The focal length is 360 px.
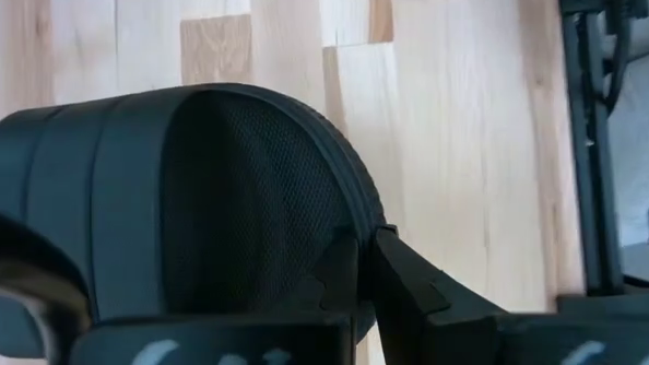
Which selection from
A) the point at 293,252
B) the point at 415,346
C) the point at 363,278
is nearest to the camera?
the point at 415,346

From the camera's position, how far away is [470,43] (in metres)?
0.212

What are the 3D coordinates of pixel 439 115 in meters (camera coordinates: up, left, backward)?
(0.041, -0.070, -0.212)

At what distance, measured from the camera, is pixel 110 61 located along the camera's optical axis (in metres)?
0.233

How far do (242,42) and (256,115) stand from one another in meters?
0.128

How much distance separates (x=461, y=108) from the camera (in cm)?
21.1

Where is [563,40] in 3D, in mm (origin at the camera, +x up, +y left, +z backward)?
(85, -143, -207)

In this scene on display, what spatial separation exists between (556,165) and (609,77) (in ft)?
0.193

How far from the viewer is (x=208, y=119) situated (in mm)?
122

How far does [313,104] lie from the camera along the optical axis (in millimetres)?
220

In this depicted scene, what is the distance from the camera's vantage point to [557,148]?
20.5 centimetres

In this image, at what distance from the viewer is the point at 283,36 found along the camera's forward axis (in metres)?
0.223

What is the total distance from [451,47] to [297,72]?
0.314 feet

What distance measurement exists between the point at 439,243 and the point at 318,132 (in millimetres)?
131

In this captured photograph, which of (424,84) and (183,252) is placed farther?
(424,84)

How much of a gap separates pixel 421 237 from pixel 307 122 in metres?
0.127

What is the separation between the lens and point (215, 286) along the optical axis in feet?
0.400

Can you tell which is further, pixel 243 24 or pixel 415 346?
pixel 243 24

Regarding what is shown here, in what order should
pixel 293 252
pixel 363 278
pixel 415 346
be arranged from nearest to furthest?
1. pixel 415 346
2. pixel 363 278
3. pixel 293 252

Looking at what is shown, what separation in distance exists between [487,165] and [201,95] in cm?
16.6

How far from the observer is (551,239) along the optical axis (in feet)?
0.669

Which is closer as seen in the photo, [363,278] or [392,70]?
[363,278]

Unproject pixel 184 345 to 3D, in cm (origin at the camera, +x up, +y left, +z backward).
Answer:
(-1.6, 1.3, -3.4)
